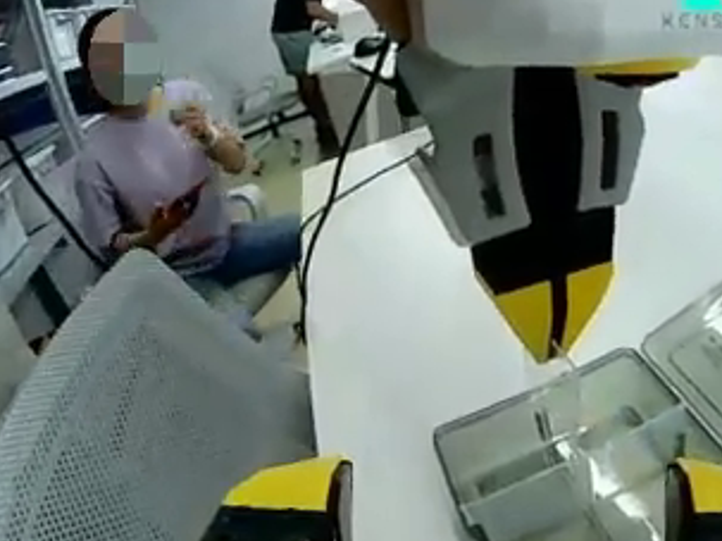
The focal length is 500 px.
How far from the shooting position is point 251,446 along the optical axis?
31.3 centimetres

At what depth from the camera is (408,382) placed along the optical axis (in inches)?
13.81

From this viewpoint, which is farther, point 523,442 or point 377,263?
point 377,263

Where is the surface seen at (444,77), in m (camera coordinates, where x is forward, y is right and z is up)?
(0.128, 0.021, 0.052)

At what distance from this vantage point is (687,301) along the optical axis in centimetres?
30.0

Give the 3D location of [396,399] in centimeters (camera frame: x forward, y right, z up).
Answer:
(34.1, 2.2, -8.9)

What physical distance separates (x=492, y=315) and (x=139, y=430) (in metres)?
0.263

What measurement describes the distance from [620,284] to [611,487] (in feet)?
0.577

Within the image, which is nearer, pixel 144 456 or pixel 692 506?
pixel 692 506

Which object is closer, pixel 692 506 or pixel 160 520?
pixel 692 506

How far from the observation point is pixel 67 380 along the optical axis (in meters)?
0.241

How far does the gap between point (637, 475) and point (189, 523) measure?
243 mm

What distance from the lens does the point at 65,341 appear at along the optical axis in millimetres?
255

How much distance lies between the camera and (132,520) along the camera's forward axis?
22.0 centimetres

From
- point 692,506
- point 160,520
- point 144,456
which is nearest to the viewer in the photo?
point 692,506

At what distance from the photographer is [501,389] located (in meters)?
0.312

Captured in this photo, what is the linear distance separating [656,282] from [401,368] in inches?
7.99

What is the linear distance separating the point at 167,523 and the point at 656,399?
0.267 m

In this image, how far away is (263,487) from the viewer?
10.0 cm

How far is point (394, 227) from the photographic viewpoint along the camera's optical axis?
0.548 metres

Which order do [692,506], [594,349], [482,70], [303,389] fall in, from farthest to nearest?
[303,389]
[594,349]
[482,70]
[692,506]

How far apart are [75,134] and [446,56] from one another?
80.22 inches

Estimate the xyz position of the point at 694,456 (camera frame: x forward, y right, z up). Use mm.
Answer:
(193, 155, -95)
